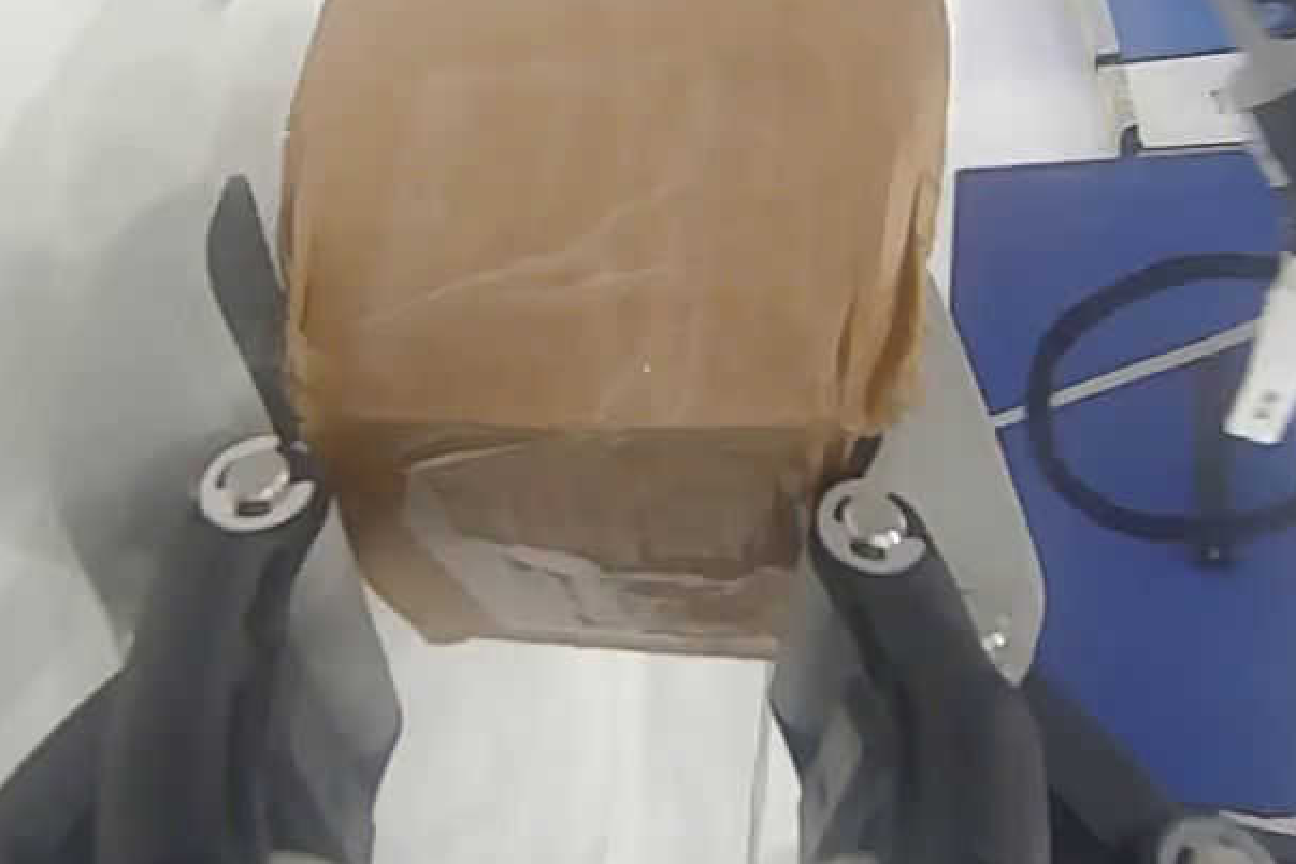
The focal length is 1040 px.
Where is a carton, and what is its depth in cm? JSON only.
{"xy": [615, 207], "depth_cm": 11.3}
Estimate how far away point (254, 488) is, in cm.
9.9
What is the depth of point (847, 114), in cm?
11.4
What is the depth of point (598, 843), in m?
0.284
